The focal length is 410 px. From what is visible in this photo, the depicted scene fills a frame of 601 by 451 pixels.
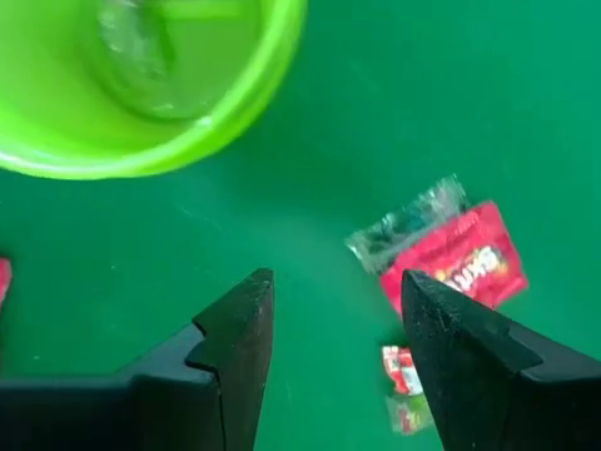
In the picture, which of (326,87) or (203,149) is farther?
(326,87)

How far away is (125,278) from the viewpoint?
26.4 centimetres

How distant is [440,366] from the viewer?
0.083 m

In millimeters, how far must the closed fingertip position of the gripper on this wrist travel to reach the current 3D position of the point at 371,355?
184

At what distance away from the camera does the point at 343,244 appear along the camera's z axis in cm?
25.9

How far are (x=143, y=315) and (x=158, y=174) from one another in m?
0.093

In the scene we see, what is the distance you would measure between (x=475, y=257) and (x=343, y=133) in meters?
0.112

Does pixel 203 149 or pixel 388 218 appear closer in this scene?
pixel 203 149

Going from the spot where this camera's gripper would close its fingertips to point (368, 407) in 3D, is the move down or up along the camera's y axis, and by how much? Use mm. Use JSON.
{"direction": "down", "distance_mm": 110}

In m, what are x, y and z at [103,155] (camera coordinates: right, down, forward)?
(-0.070, -0.025, 0.146)

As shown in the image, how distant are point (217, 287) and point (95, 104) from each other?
12.8cm

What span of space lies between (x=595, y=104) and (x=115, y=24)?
281mm

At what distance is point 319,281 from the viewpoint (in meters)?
0.265

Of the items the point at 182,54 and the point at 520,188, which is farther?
the point at 520,188

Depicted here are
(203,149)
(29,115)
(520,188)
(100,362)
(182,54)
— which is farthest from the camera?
(100,362)

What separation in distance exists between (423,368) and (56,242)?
9.79 inches

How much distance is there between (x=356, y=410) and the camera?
11.21 inches

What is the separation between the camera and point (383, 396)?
11.12 inches

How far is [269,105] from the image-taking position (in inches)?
9.52

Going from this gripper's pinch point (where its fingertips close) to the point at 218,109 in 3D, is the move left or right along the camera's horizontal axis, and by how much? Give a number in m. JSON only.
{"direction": "left", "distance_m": 0.040}

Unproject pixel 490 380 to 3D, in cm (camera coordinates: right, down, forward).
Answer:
(3.1, 2.5, 6.5)

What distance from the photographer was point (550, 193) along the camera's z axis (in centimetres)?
25.3

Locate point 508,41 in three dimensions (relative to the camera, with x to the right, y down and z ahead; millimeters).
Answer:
(123, -108, 234)

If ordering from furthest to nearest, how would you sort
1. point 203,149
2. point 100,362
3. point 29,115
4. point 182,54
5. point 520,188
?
point 100,362 > point 520,188 > point 182,54 > point 29,115 > point 203,149

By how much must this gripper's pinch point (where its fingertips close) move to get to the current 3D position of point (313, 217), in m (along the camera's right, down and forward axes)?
(-0.005, -0.023, 0.147)

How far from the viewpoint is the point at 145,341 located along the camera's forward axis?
0.896 feet

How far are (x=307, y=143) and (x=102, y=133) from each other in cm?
11.2
